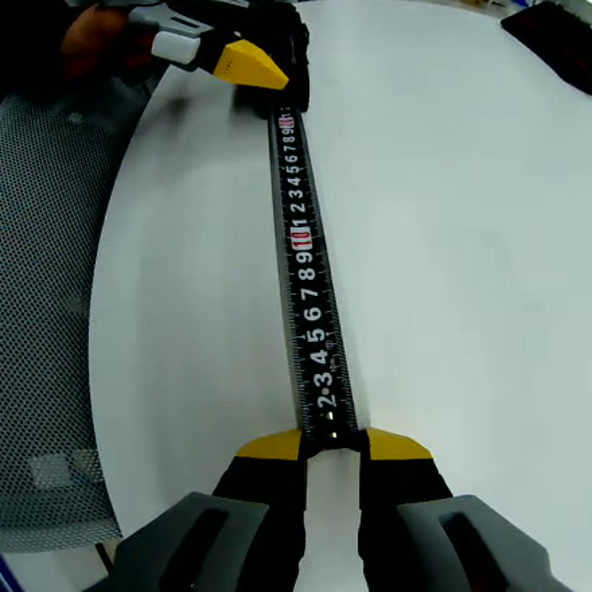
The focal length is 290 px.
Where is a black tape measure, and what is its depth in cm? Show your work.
Pixel: (314, 339)
Endpoints: (282, 280), (330, 273)
Size in the image = sqrt((330 - 282)^2 + (280 - 273)^2) = 49 px
True size: about 2.2 cm
Depth = focal length * true size / size in the image = 290 * 2.2 / 49 = 13.0 cm
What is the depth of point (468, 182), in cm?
16.3
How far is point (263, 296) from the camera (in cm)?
14.4
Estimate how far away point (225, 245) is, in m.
0.154
